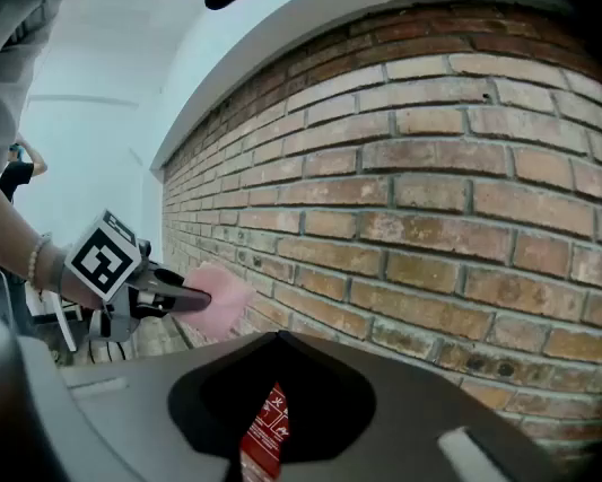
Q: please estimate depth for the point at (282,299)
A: Approximately 40.5 cm.
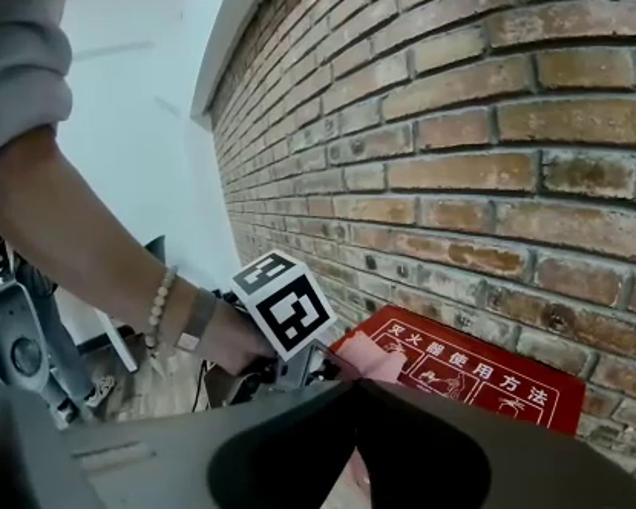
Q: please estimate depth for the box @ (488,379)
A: Approximately 22.1 cm.
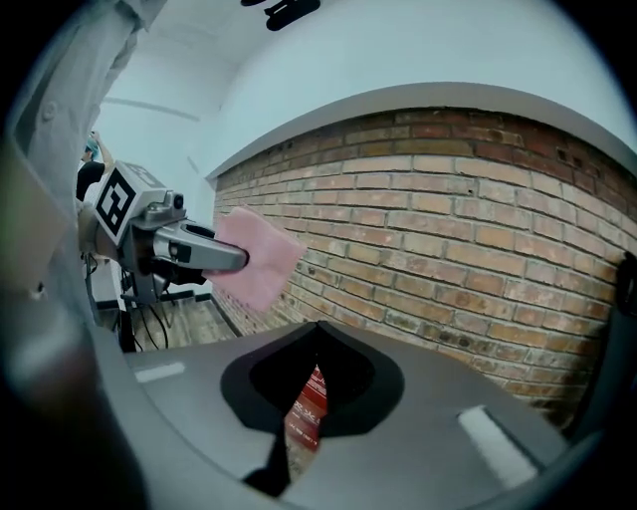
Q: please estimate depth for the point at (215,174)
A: Approximately 124.7 cm.
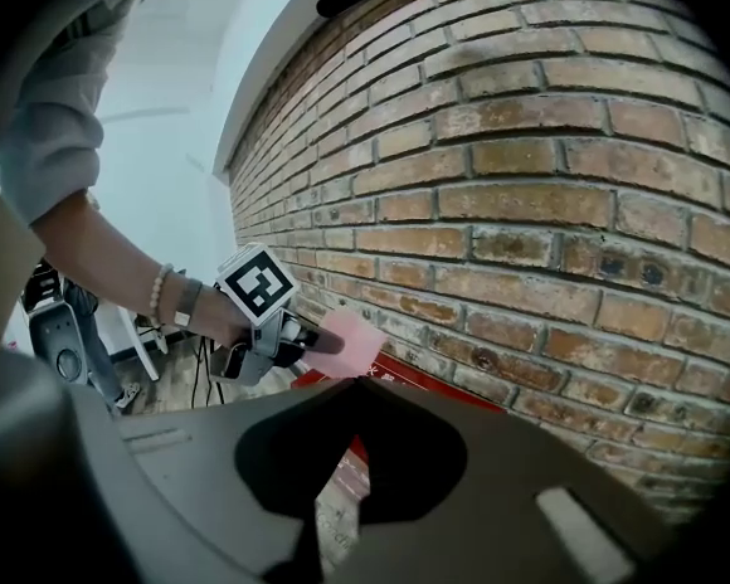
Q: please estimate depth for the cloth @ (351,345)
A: Approximately 29.2 cm.
